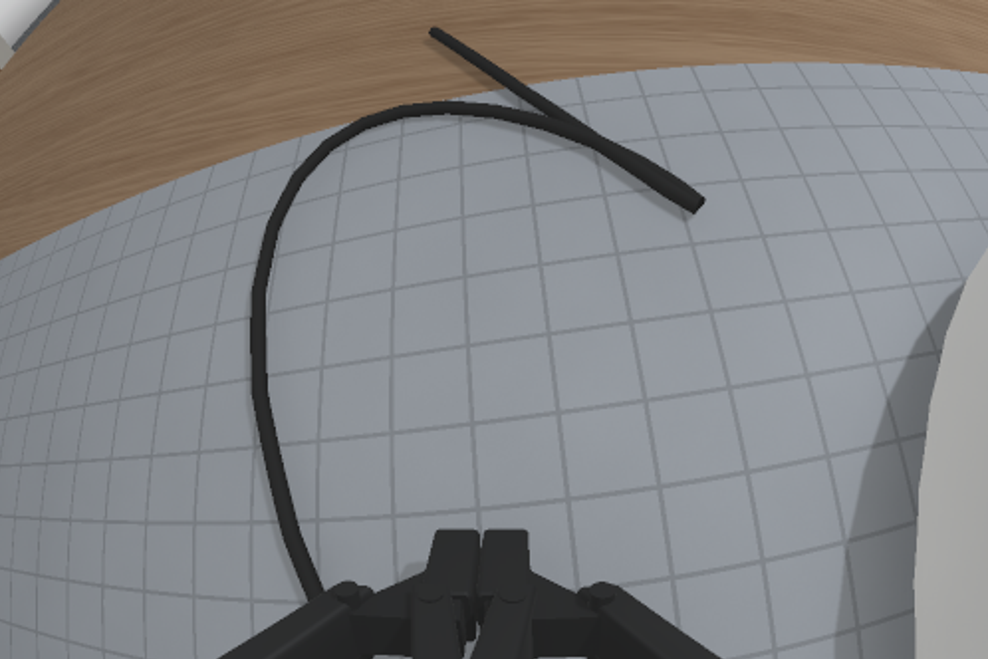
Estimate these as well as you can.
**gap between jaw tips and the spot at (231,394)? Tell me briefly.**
The spot at (231,394) is 3.5 inches away.

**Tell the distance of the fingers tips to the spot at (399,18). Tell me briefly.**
It measures 8.6 inches.

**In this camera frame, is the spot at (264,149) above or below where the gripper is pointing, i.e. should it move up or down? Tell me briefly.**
It's up.

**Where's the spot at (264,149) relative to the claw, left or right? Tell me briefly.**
left

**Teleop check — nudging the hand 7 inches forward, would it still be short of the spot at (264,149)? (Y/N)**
N

